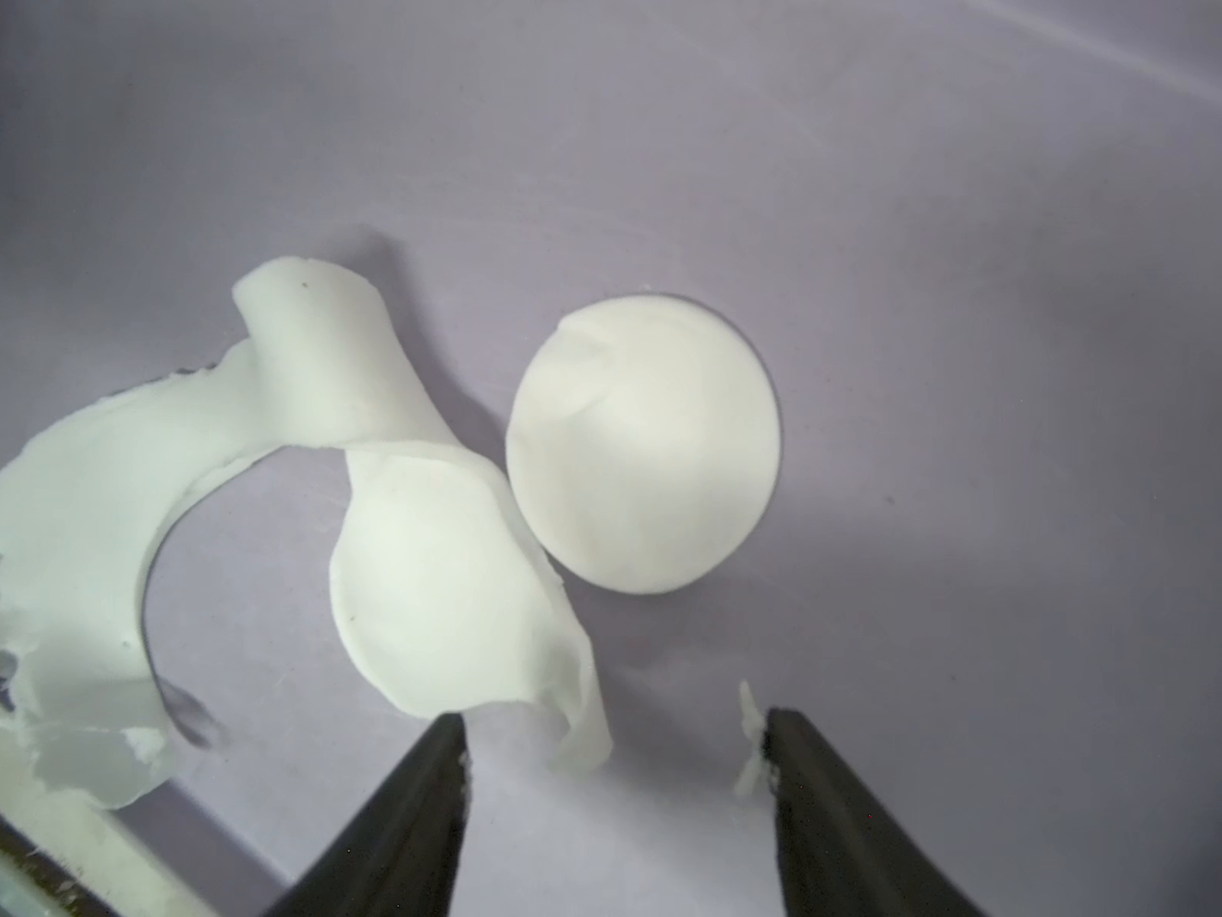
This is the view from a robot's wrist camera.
A straight line from the dough at pixel (59, 533) to the small round white dumpling wrapper at pixel (644, 418) would be 181 mm long.
The small round white dumpling wrapper measures 64 mm across.
The small round white dumpling wrapper appears at a camera distance of 121 mm.
